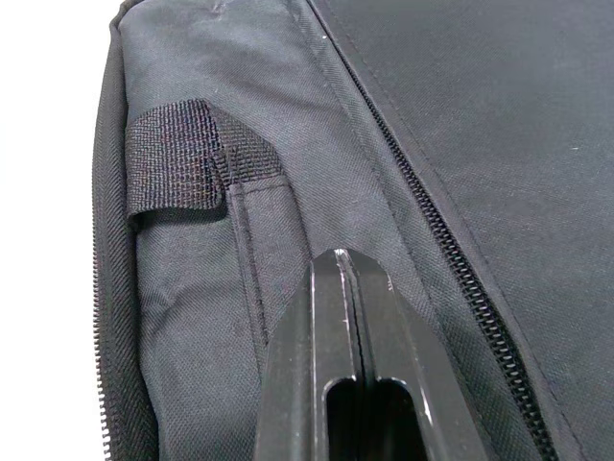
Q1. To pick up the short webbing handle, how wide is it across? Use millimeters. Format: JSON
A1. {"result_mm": 48}

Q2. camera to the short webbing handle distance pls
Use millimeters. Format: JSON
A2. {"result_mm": 117}

